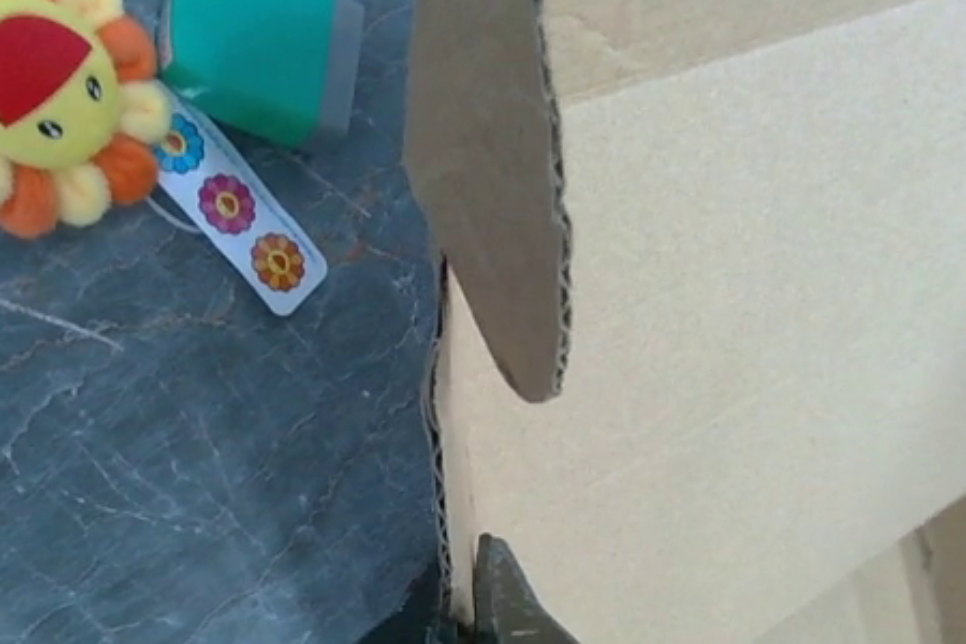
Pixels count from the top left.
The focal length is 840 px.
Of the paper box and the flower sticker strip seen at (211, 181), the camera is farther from the flower sticker strip.
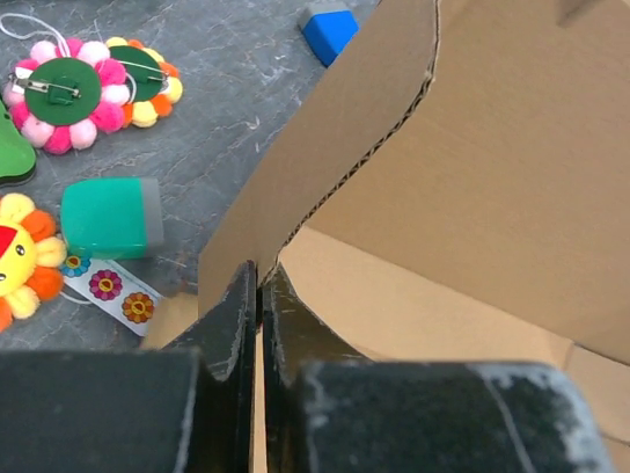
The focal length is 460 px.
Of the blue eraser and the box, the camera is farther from the blue eraser.
